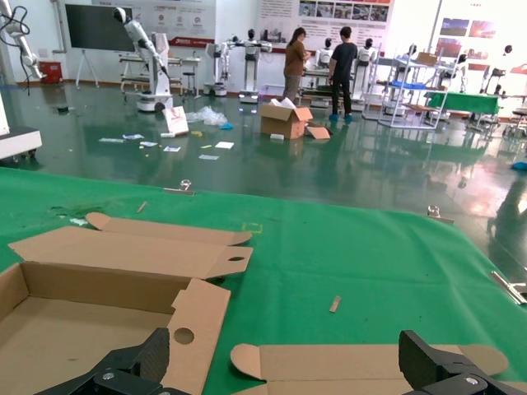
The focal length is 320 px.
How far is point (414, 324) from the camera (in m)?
0.428
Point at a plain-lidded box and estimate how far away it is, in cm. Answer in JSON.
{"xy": [282, 121], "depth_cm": 425.5}
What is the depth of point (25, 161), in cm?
300.2
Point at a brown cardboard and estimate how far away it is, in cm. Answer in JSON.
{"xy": [114, 225], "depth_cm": 59.6}
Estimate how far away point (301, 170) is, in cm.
332.0
